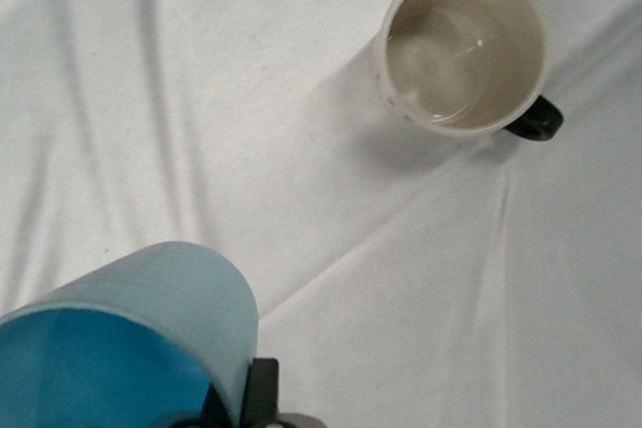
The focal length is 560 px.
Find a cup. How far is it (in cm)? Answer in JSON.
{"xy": [460, 39], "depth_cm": 38.0}
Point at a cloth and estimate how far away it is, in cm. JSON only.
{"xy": [128, 68], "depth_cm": 39.7}
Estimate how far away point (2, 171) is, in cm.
40.9
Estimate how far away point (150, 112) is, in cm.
39.9
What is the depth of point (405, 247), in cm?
40.2
